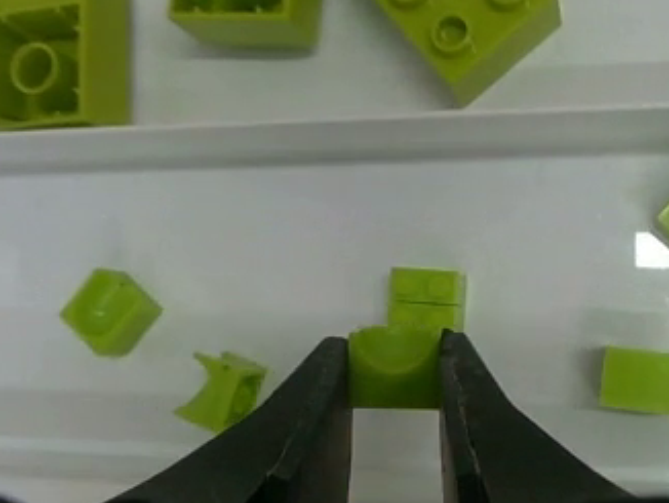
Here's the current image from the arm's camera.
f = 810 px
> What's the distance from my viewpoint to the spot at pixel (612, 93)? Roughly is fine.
187 millimeters
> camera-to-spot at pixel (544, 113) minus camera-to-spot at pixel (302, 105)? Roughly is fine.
-50 millimeters
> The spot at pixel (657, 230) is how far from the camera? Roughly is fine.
180 millimeters
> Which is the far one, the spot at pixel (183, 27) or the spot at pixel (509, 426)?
The spot at pixel (183, 27)
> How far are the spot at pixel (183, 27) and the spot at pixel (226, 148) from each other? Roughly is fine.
32 millimeters
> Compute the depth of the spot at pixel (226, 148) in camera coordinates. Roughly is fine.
203 millimeters
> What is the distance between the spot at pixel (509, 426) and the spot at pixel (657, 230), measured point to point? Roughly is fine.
102 millimeters
